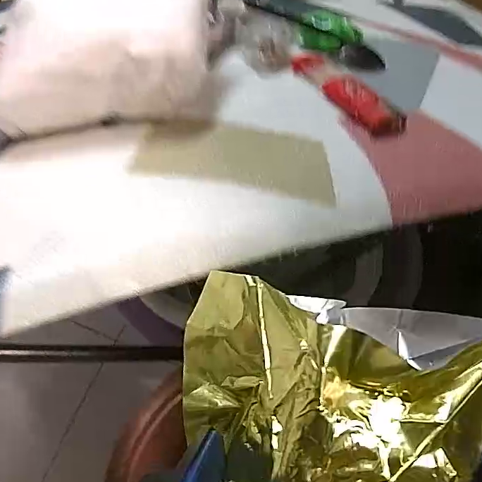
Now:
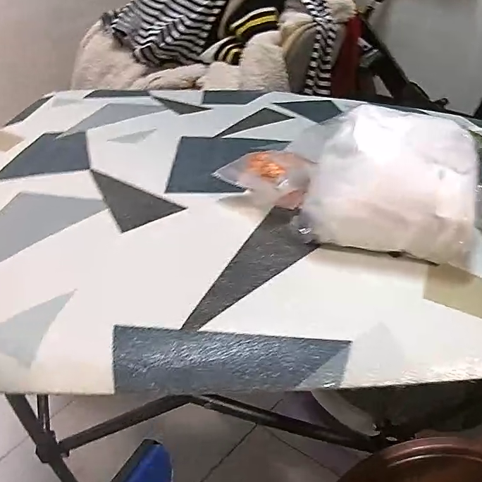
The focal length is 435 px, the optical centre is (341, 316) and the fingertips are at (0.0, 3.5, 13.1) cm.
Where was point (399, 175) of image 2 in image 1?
[80, 21]
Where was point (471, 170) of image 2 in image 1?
out of view
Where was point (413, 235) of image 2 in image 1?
[108, 90]
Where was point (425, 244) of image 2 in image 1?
[128, 97]
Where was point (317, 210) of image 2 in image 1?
out of view
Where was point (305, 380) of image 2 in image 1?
out of view
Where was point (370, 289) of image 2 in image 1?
[58, 182]
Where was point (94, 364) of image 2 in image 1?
out of view
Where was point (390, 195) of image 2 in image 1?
[68, 50]
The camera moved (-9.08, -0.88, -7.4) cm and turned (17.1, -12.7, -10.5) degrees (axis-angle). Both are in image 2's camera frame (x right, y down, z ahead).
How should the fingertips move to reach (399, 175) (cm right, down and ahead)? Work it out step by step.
In image 1: (80, 21)
Lens distortion: too large to triangulate
Estimated depth ≈ 25.1 cm
Right of the camera ≈ 3.5 cm
Down from the camera ≈ -8.5 cm
Offset = (right, down, depth) - fingertips = (3.5, -8.5, 25.1) - (0.0, 3.5, 13.1) = (3.5, -12.0, 12.0) cm
Between the fingers? no
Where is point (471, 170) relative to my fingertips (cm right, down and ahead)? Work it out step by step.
In image 1: out of view, so can't triangulate
Estimated depth ≈ 26.4 cm
Right of the camera ≈ 8.5 cm
Down from the camera ≈ -9.5 cm
Offset = (right, down, depth) - fingertips = (8.5, -9.5, 26.4) - (0.0, 3.5, 13.1) = (8.5, -13.0, 13.3) cm
Between the fingers? no
